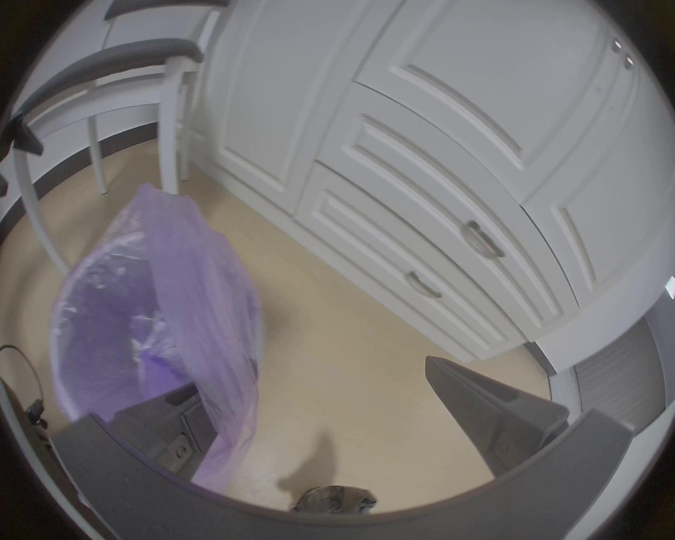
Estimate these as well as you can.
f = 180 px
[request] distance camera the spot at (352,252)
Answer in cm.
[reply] 49.0 centimeters
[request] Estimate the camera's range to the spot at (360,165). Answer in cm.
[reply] 34.3 centimeters
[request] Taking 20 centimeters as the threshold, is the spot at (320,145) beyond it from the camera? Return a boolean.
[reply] true
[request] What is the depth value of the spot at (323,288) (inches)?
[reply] 20.2 inches
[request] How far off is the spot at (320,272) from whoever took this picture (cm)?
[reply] 54.3 centimeters
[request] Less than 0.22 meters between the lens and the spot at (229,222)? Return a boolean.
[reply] false
